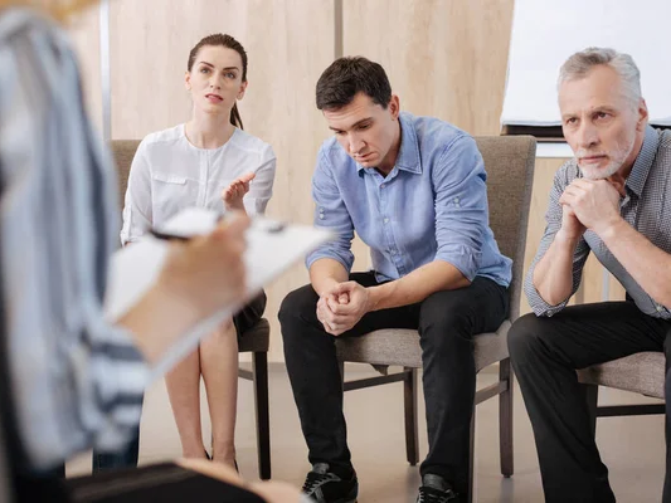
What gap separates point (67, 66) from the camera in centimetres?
58

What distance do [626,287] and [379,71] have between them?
82 centimetres

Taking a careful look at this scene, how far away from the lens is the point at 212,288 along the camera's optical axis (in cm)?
71

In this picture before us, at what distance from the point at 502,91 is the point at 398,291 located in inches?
63.3

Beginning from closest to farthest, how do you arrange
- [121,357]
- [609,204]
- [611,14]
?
[121,357]
[609,204]
[611,14]

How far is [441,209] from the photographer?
7.32ft

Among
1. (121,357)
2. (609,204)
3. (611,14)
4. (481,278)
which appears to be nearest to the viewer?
(121,357)

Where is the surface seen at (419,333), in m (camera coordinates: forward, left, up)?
(2.08, -0.20, -0.20)

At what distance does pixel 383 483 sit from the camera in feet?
7.74

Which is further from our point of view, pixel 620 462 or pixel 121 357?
pixel 620 462

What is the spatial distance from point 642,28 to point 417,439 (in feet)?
5.43

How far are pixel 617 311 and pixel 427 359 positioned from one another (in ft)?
1.45

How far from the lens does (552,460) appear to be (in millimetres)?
1903

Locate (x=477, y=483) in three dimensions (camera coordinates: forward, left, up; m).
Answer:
(2.36, -0.38, -0.62)

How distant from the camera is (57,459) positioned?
0.58 metres

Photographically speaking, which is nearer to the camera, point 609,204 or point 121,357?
point 121,357

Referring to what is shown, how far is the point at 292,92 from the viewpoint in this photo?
362 cm

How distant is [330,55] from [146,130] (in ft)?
2.73

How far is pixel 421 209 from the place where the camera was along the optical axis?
2292mm

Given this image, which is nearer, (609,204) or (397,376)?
(609,204)

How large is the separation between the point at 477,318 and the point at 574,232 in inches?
12.1

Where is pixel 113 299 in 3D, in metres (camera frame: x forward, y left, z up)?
(0.71, 0.18, -0.04)

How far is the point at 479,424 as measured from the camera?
2.89 meters
